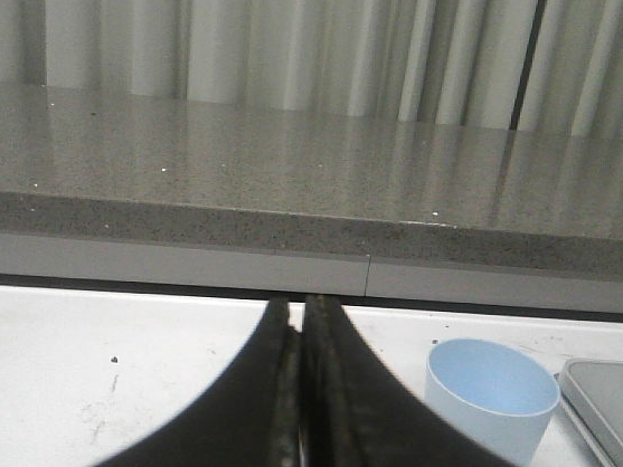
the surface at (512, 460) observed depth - 32.0 centimeters
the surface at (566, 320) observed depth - 60.1 centimeters
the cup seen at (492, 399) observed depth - 37.2 centimeters
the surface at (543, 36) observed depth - 109.1 centimeters
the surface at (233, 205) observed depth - 52.7 centimeters
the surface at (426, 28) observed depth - 106.5 centimeters
